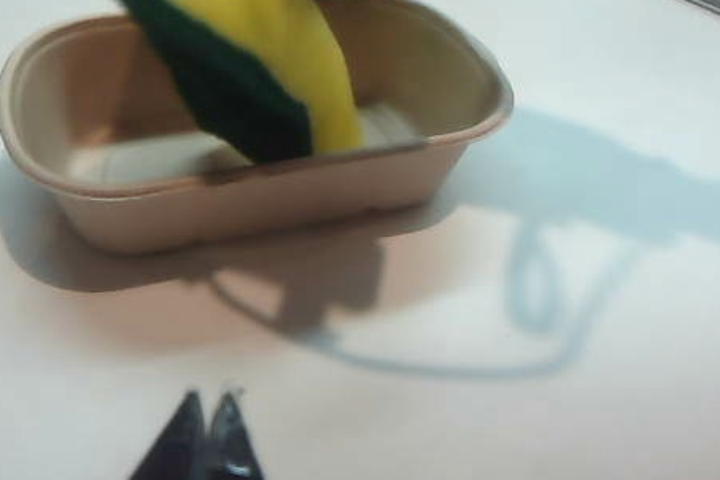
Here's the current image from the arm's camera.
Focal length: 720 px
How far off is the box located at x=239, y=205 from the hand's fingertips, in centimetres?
15.1
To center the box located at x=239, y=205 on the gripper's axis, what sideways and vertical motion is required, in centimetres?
left 0.7, then down 6.1
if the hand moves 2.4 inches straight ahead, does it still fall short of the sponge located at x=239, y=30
Yes.
